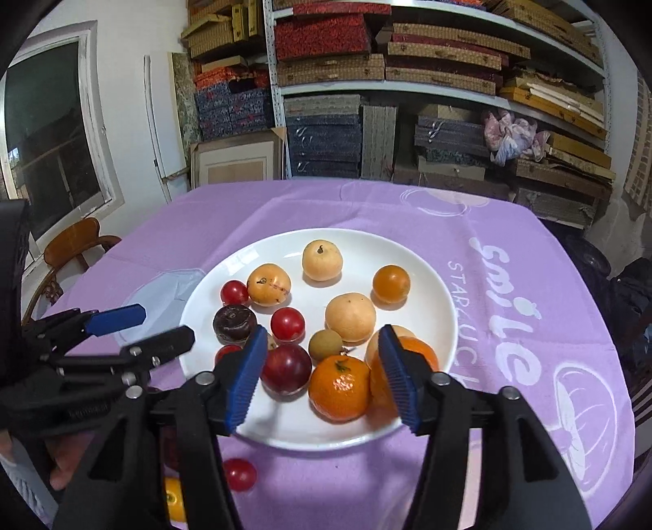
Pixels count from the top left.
### Which one is more distant from the lens: the round table at (529, 245) or the small tan fruit at (324, 344)?
the round table

### is the dark red plum at (285, 369) closer than 30 centimeters to the camera
(Y/N)
Y

### Which is closer to where the photo was taken from, the spot at (441, 72) or the spot at (479, 409)?
the spot at (479, 409)

### Which lies at the greater depth: the white plate at (432, 285) or the small red tomato at (240, 473)?
the white plate

### Depth of the orange at (339, 388) from the viewer?
about 14.6 centimeters

### The dark red plum at (285, 369) to the spot at (263, 439), how far?
about 5.3 centimeters

### Kindly provide the distance between the small tan fruit at (324, 344) and the round table at (529, 245).
about 40.7 centimeters

